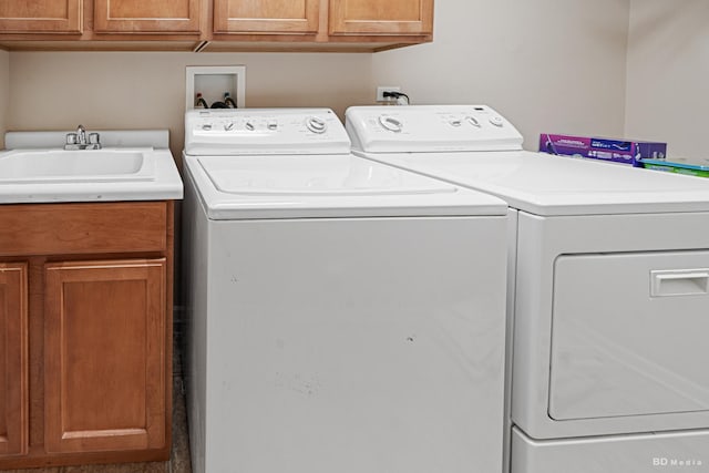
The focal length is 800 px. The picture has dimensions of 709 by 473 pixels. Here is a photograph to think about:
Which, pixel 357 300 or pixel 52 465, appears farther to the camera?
pixel 52 465

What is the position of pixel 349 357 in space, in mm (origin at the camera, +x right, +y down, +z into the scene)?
(-9, 230, 1521)

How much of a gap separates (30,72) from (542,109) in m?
1.90

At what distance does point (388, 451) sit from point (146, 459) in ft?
2.62

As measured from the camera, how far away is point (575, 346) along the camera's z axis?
157 centimetres

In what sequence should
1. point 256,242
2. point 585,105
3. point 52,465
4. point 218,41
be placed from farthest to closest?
point 585,105 > point 218,41 > point 52,465 > point 256,242

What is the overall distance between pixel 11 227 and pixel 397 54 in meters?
1.64

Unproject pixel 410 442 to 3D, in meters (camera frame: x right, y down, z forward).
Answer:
(0.11, 0.40, 1.57)

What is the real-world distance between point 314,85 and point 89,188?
1256mm

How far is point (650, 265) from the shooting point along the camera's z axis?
1.58 m

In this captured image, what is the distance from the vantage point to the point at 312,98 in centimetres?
296

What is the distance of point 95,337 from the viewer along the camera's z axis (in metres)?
1.93

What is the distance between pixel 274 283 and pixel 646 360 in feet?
2.51

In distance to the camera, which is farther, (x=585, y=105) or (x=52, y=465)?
(x=585, y=105)

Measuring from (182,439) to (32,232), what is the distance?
2.39ft

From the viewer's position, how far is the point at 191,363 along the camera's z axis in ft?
6.92

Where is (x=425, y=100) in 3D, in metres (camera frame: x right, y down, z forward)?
(0.27, -0.52, 3.06)

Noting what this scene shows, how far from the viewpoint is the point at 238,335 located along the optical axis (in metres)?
1.47

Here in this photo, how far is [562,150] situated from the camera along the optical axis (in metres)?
2.86

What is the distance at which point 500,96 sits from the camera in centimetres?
313

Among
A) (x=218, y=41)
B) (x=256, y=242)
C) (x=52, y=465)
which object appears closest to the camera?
(x=256, y=242)

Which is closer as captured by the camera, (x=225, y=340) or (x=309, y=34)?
(x=225, y=340)

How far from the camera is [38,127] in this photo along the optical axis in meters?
2.73
